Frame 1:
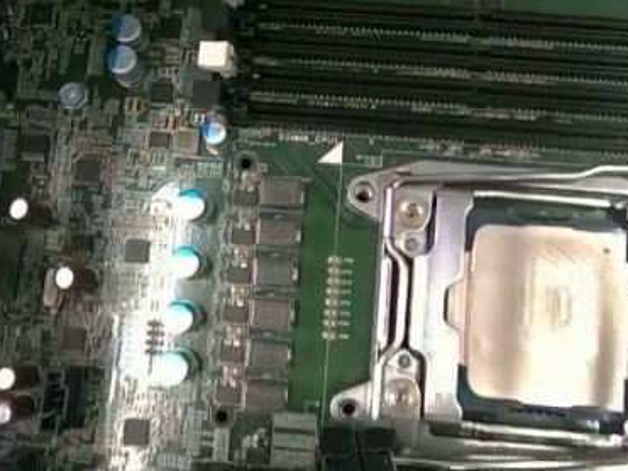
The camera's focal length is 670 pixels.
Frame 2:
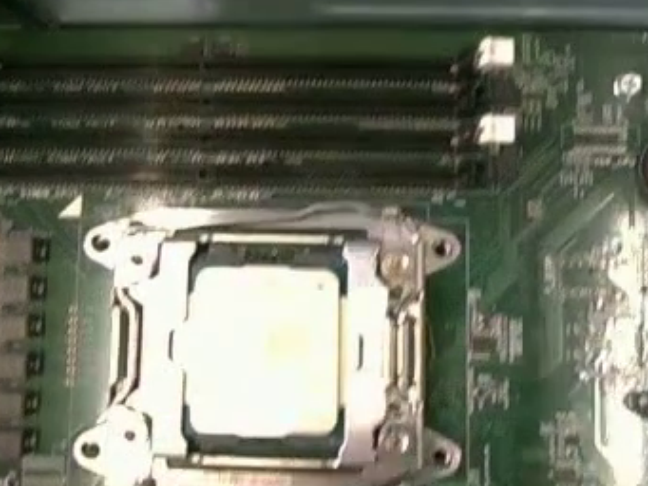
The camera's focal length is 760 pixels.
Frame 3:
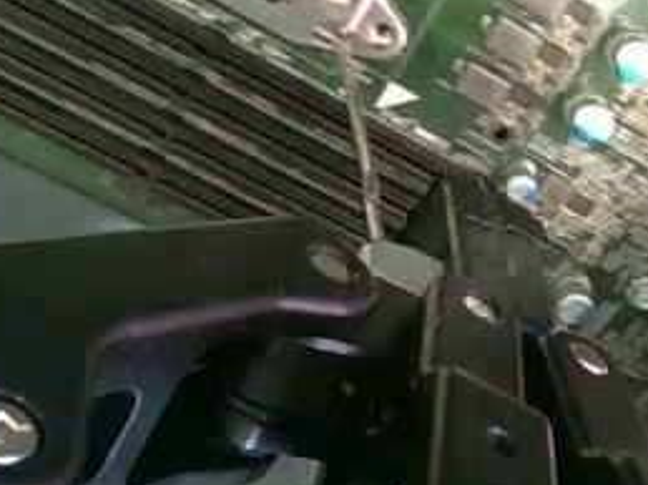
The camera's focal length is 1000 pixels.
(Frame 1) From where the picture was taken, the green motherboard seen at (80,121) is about eighteen centimetres away.
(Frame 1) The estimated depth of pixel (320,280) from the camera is eighteen centimetres.
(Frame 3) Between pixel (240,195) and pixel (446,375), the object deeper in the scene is pixel (240,195).
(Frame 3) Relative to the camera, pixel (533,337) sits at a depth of thirteen centimetres.
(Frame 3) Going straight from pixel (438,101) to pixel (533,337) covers nine centimetres.
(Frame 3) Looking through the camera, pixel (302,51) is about twenty centimetres away.
